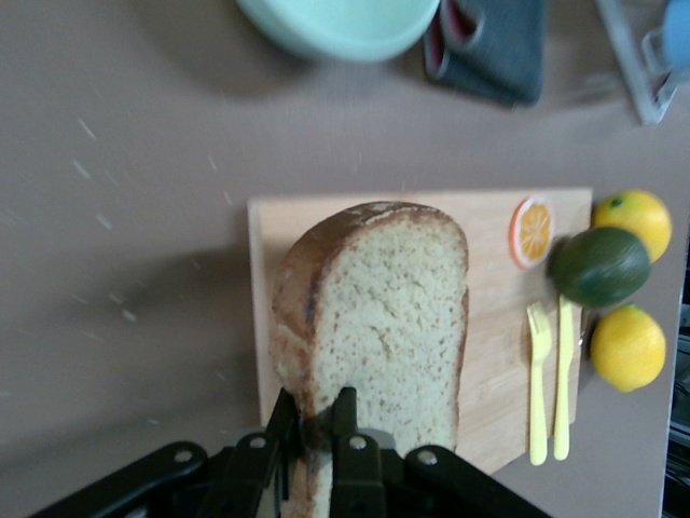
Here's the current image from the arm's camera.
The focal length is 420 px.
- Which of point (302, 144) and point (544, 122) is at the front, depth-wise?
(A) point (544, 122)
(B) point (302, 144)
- (B) point (302, 144)
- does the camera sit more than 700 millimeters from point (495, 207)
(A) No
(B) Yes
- (A) No
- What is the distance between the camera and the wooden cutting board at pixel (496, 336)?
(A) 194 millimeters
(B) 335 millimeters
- (B) 335 millimeters
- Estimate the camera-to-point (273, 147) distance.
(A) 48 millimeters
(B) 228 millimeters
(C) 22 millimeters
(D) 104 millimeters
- (B) 228 millimeters
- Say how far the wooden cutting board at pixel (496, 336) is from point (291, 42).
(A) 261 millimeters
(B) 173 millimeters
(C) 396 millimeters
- (A) 261 millimeters
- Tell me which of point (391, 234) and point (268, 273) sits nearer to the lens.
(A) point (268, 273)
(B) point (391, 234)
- (B) point (391, 234)
